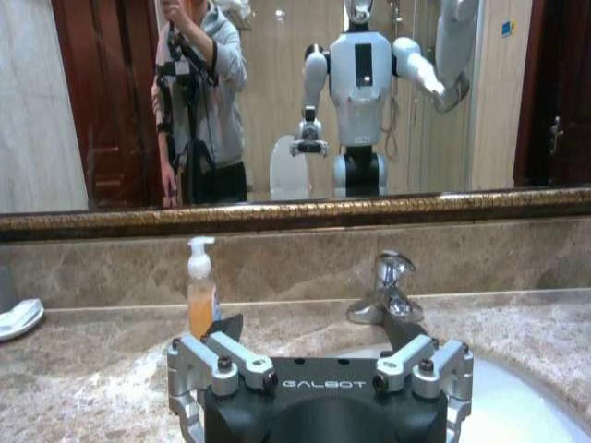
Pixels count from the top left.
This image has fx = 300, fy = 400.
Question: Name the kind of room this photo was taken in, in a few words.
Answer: A bathroom

Question: how far away is the point at 105,77 from the camera in this shot
Measure in millimetres.
Answer: 1641 mm

Question: Determine whether the point at 526,175 or the point at 428,232 is closer to the camera.
Answer: The point at 428,232

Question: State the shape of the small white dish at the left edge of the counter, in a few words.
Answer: Round

Question: Between the point at 108,80 and the chrome faucet located at 387,292, which is further from where the shot was taken?
Answer: The point at 108,80

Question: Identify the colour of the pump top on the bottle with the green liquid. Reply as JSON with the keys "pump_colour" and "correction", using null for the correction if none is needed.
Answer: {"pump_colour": "white", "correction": "The liquid in the bottle is orange, not green."}

